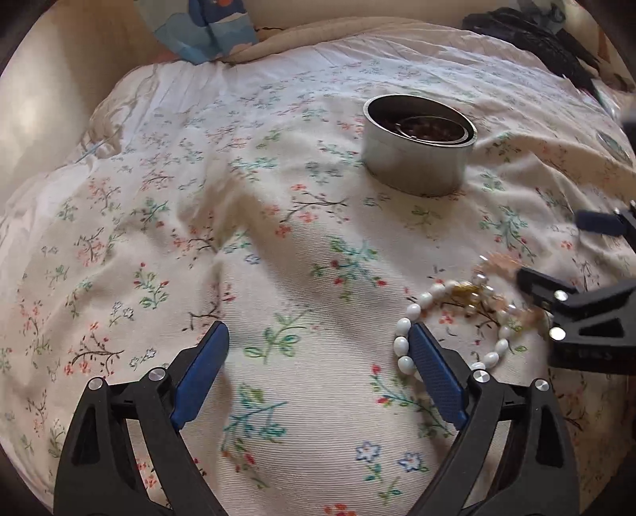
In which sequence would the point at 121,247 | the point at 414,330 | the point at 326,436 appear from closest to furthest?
the point at 326,436 → the point at 414,330 → the point at 121,247

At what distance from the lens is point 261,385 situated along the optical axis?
0.09m

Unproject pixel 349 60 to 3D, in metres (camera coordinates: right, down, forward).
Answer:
(0.078, -0.447, 0.417)

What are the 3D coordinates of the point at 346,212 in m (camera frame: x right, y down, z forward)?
(0.021, -0.032, 0.166)

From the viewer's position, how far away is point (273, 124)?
248 mm

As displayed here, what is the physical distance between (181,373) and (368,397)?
0.08 metres

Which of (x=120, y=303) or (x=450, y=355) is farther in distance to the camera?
(x=120, y=303)

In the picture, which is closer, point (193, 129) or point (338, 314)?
point (338, 314)

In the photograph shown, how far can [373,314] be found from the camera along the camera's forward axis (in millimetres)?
125

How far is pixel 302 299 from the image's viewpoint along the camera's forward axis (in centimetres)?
13.9

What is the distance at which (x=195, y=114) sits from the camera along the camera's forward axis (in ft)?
1.34

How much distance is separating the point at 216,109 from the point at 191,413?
1.418 ft

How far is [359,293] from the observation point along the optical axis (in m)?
0.13

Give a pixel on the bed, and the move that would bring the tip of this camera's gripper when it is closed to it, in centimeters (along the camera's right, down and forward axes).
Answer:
(278, 278), offset (-2.2, -2.3, 1.7)

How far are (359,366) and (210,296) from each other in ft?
0.34

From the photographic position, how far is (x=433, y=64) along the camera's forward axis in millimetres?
359

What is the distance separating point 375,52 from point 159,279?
662 mm

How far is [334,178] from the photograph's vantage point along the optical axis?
0.19 metres
